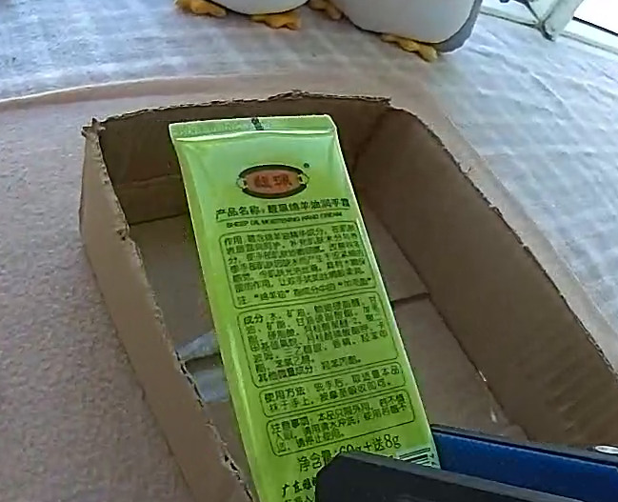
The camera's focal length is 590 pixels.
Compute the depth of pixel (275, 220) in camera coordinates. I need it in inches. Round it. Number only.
5

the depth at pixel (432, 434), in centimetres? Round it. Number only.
13

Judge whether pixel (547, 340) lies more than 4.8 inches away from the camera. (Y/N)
Y.

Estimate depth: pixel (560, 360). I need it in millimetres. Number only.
251

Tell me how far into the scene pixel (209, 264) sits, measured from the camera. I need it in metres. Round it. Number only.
0.13

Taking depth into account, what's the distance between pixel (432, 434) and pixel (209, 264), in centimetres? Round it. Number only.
6

